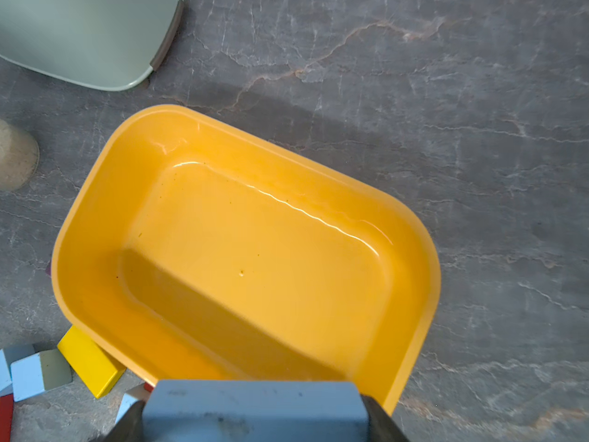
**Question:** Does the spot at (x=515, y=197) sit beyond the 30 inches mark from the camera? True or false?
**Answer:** False.

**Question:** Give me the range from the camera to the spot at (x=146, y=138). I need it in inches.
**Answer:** 9.4 inches.

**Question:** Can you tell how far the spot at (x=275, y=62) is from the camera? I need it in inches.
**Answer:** 11.8 inches.

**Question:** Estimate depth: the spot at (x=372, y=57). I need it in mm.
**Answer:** 292 millimeters.

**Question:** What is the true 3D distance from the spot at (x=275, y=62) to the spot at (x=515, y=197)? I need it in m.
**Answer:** 0.222 meters.

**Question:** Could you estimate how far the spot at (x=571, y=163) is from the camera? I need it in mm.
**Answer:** 260 millimeters.

